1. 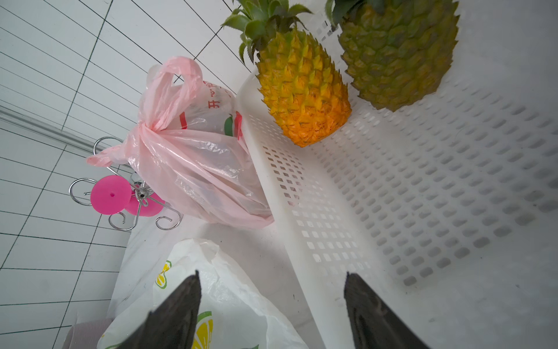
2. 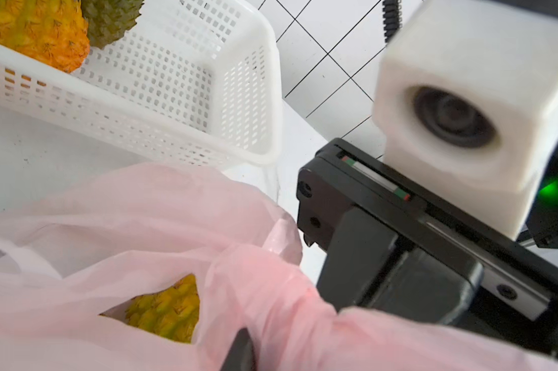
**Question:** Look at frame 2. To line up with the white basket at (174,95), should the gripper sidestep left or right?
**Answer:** left

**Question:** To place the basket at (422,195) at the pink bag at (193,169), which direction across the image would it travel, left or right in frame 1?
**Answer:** left

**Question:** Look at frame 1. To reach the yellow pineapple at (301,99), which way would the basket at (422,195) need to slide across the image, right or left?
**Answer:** left

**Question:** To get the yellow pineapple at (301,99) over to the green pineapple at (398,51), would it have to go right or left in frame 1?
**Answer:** right

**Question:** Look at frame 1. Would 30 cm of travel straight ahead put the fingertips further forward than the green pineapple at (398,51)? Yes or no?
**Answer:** yes

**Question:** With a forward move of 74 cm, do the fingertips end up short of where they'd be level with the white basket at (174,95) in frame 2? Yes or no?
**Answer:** no

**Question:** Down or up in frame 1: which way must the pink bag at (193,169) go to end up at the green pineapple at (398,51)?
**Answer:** up

